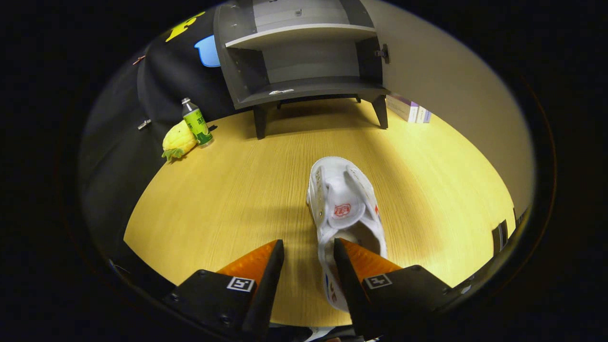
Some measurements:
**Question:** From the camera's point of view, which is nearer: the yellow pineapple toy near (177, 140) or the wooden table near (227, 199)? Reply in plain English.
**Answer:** The nearer one is the wooden table.

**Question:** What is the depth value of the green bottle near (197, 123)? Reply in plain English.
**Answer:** It's 38.5 centimeters away.

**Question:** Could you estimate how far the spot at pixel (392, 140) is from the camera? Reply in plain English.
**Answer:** Roughly 31.9 centimeters from the viewpoint.

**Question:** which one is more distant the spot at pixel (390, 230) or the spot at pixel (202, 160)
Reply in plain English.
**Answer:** The spot at pixel (202, 160) is the farther one.

